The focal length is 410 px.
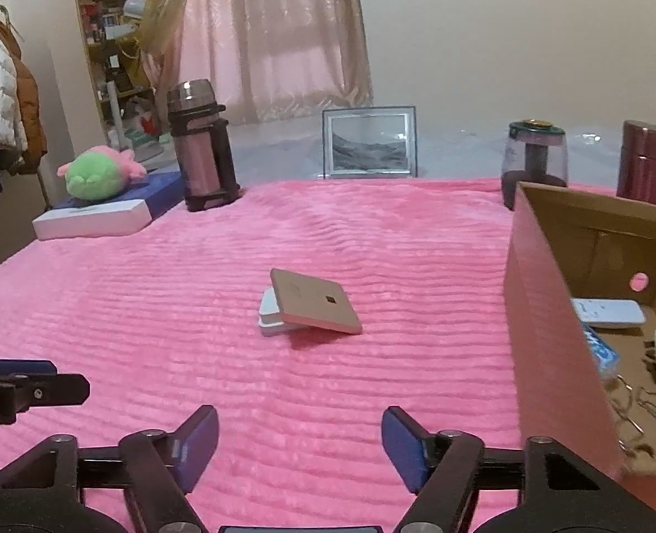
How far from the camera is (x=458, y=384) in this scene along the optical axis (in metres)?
0.33

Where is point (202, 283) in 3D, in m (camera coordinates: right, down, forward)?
(-0.174, 0.022, 0.558)

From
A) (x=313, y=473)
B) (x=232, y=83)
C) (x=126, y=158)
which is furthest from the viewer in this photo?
(x=232, y=83)

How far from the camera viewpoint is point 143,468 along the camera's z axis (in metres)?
0.07

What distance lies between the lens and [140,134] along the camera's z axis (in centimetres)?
212.2

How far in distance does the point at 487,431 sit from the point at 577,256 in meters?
0.23

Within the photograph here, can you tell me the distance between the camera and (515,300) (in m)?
0.36

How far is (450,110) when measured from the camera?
4.348ft

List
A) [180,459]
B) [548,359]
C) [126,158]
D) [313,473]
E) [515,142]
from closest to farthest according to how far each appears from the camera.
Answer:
[180,459] → [548,359] → [313,473] → [515,142] → [126,158]

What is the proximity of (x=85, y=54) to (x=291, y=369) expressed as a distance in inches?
85.04

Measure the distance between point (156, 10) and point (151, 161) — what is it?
0.74 m

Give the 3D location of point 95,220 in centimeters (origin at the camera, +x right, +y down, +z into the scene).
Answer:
(-50.6, -11.3, 80.0)

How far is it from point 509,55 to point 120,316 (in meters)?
1.38

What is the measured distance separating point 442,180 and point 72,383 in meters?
0.77

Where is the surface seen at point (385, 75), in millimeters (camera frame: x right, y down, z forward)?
(205, -664, 1316)

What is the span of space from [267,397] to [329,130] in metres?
0.72

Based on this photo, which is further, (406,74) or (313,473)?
(406,74)

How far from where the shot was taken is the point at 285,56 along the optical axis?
2.02 meters

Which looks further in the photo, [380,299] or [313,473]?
[380,299]

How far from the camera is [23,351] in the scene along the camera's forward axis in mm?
451

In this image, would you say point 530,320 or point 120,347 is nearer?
point 530,320

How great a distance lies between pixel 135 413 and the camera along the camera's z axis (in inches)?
13.44

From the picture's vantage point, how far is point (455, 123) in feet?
4.39
